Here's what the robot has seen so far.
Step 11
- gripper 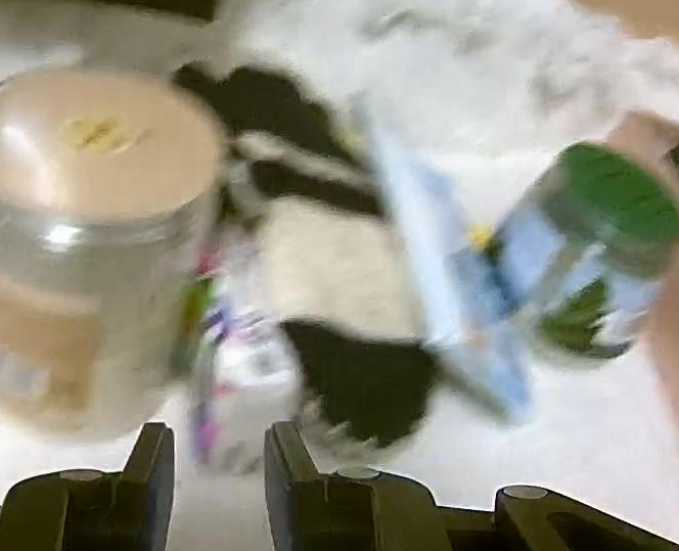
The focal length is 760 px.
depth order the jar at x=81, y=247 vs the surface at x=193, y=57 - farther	The surface at x=193, y=57
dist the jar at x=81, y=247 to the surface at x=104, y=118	1.7 inches
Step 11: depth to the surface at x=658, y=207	12.5 inches
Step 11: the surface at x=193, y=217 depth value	7.8 inches
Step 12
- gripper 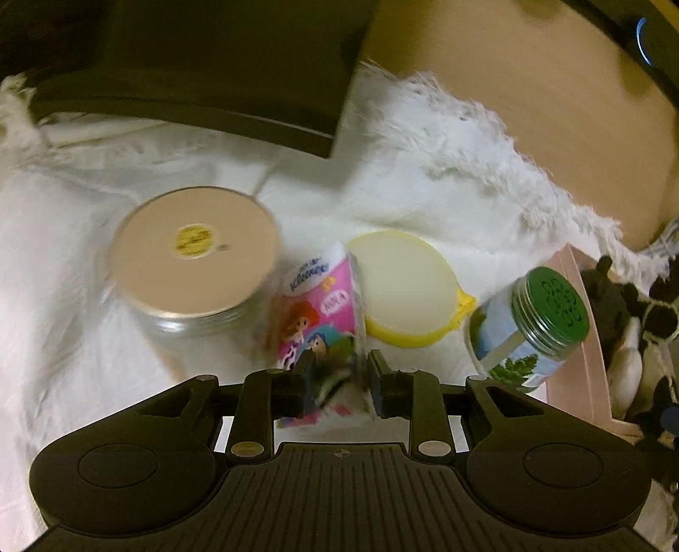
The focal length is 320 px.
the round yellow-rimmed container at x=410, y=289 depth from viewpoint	9.9 inches
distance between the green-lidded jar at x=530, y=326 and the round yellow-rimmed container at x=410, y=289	4.0 inches
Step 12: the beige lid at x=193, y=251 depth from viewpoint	4.5 inches
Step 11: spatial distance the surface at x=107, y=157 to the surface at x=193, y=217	1.1 inches
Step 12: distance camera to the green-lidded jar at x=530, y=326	7.0 inches
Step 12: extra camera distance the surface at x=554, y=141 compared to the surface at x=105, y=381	4.9 inches
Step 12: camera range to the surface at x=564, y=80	8.8 inches
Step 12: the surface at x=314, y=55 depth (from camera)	6.4 inches
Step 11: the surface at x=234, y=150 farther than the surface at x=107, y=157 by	2.9 inches
